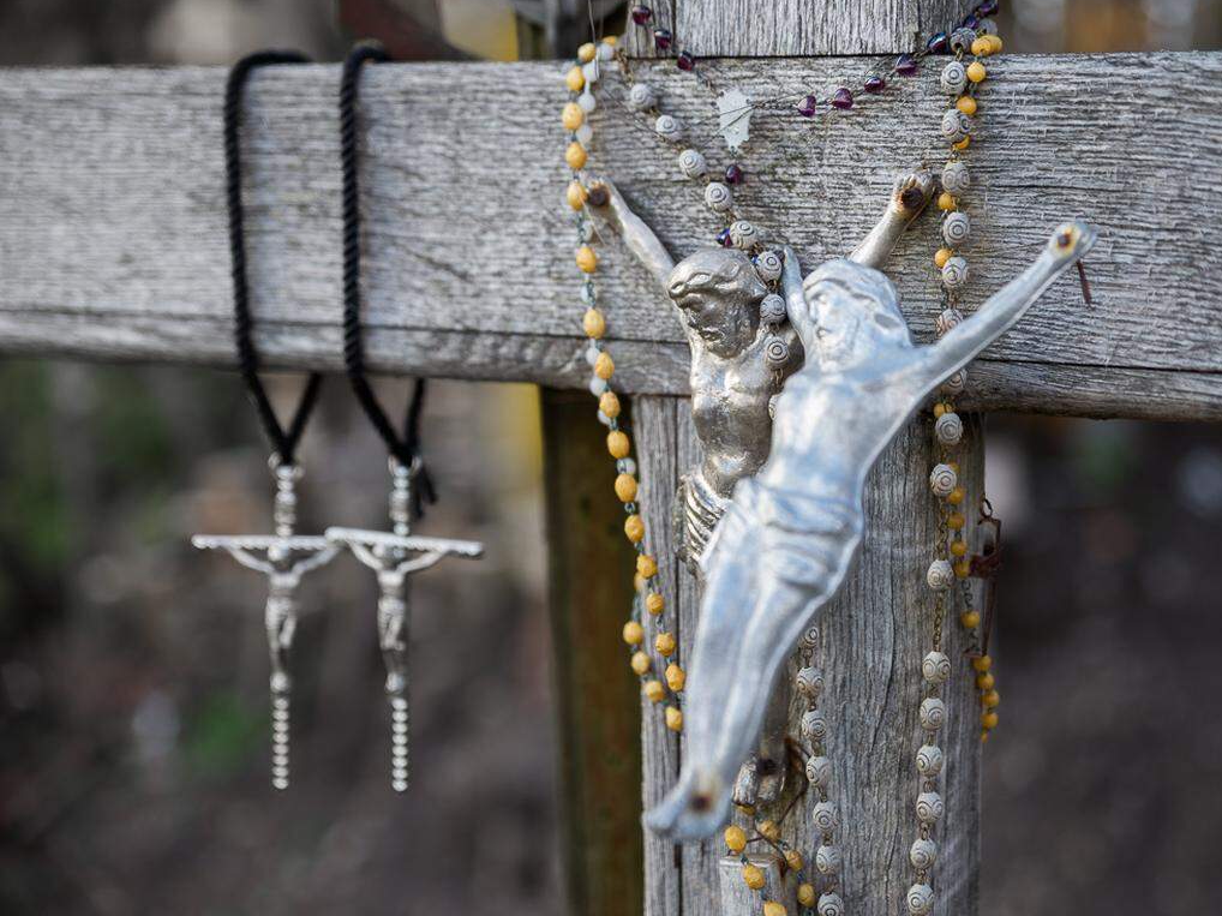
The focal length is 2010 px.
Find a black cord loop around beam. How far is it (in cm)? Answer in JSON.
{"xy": [239, 265], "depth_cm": 43.0}
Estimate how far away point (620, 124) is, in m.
0.389
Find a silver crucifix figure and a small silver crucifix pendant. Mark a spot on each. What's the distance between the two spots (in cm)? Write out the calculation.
Silver crucifix figure: pixel (814, 498), depth ≈ 33.2 cm
Small silver crucifix pendant: pixel (280, 600), depth ≈ 45.0 cm
Difference in the image plane ≈ 11.8 cm
Depth difference = 45.0 - 33.2 = 11.8 cm
Distance = sqrt(difference in the image plane^2 + depth difference^2) = sqrt(11.8^2 + 11.8^2) = 16.7 cm
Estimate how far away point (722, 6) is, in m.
0.376
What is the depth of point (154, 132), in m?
0.434
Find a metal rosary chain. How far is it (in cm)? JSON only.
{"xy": [612, 408], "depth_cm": 39.3}
